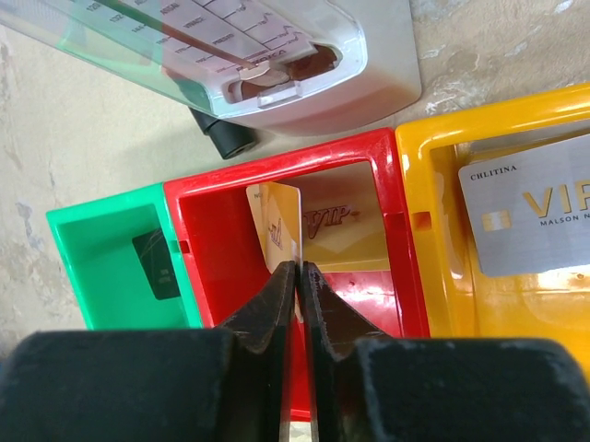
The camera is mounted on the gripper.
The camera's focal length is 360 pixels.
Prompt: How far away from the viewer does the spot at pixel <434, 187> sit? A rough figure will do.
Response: approximately 0.13 m

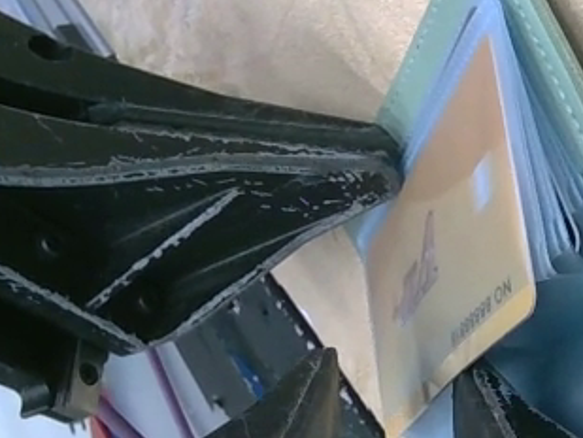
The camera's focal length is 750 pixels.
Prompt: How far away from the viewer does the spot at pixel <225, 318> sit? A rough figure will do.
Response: approximately 0.34 m

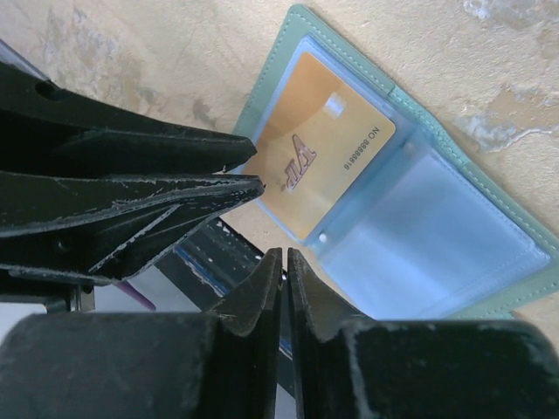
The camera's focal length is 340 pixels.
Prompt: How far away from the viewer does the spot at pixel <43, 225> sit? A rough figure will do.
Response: approximately 0.10 m

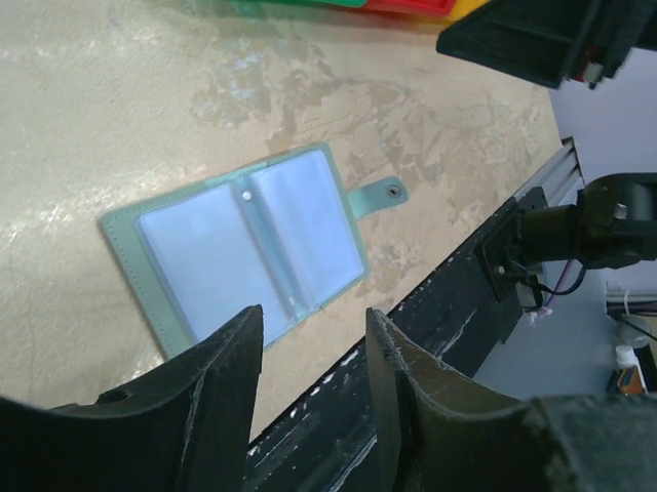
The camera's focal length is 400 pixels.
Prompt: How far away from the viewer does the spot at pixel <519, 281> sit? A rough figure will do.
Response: approximately 0.46 m

